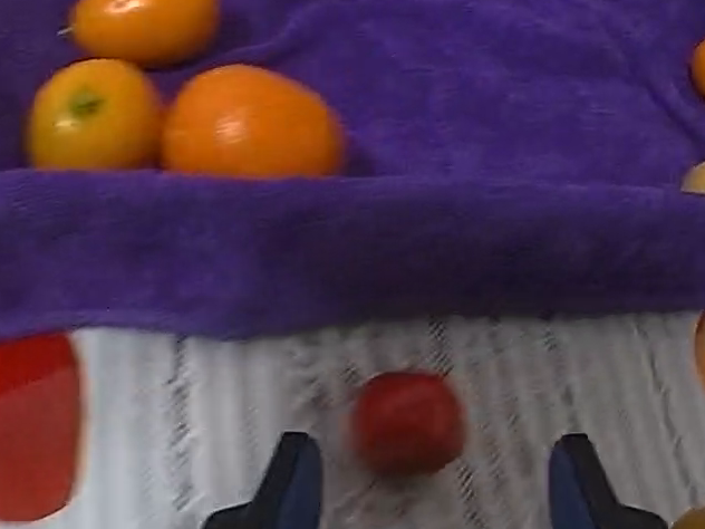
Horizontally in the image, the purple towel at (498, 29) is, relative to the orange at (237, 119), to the right.
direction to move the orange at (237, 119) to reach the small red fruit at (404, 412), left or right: right
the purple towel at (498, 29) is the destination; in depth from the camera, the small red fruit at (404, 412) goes farther
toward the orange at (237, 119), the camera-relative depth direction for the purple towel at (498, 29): closer
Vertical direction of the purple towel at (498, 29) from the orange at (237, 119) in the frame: up
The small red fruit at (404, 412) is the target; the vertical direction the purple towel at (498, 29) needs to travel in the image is down.
